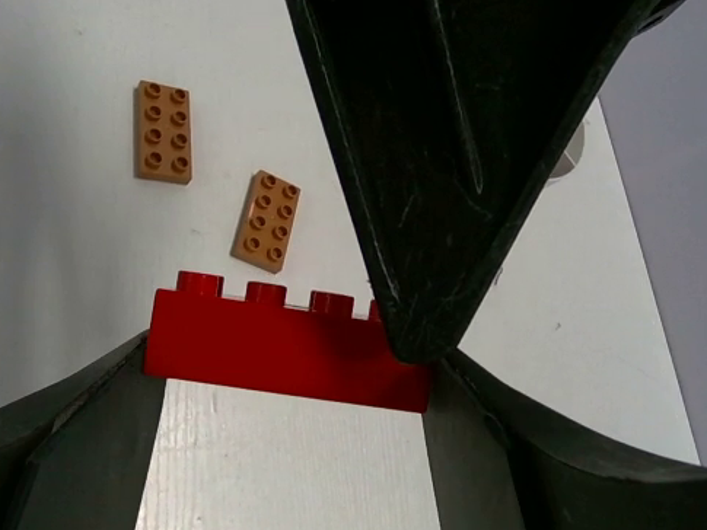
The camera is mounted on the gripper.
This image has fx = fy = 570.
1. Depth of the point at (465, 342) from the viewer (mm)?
443
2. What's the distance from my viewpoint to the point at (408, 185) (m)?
0.110
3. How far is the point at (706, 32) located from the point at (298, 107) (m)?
0.449
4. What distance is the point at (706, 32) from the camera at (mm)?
601
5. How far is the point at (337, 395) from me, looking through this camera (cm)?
12.7
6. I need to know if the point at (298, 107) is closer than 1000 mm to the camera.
Yep.
